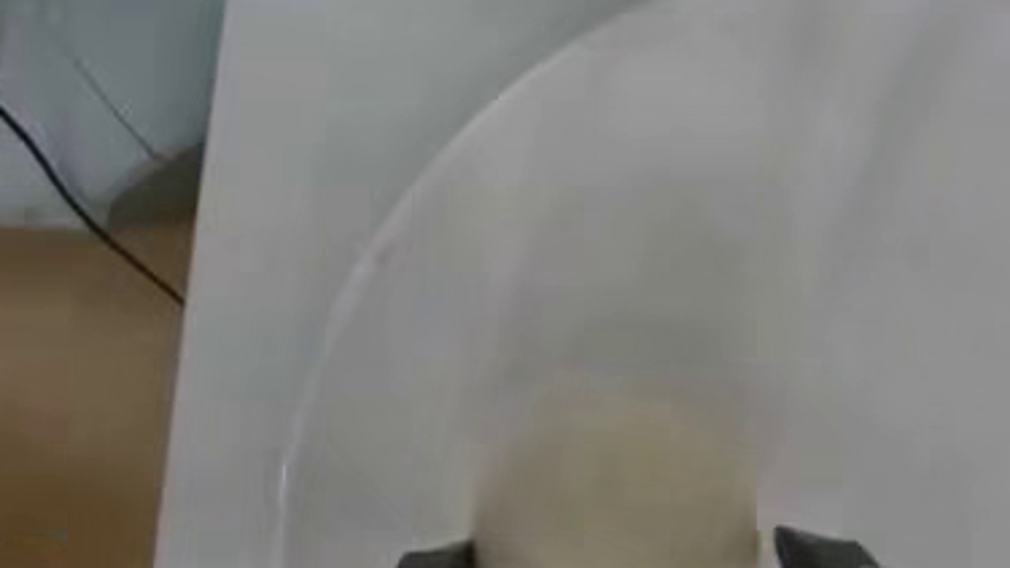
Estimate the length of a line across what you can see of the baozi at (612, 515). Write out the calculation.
Actual span ≈ 8.1 cm
Endpoints: (475, 515), (755, 515)
Span in pixels = 755 - 475 = 280 px
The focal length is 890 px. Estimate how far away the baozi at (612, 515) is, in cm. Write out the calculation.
Depth = focal length × actual span / span in pixels = 890 × 8.1 / 280 = 25.7 cm
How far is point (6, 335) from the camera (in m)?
0.935
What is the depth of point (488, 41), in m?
0.240
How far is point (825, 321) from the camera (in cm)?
25.0
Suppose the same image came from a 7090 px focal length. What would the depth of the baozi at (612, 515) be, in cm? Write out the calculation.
Depth = focal length × actual span / span in pixels = 7090 × 8.1 / 280 = 205.1 cm
